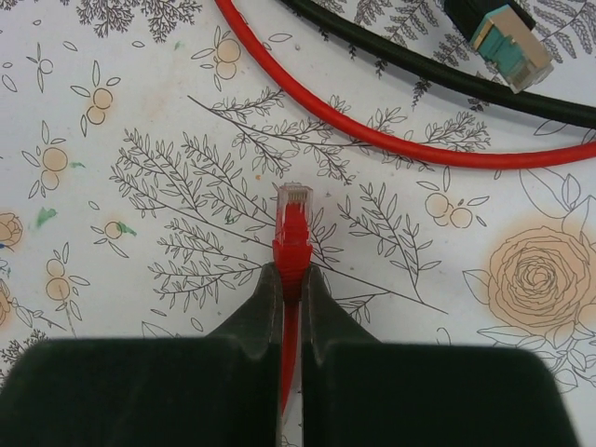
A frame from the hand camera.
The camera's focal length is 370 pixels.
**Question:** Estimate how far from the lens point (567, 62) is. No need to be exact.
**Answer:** ~132 millimetres

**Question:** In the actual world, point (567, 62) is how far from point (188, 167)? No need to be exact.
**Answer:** ~151 millimetres

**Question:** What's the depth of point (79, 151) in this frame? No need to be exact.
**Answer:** ~164 millimetres

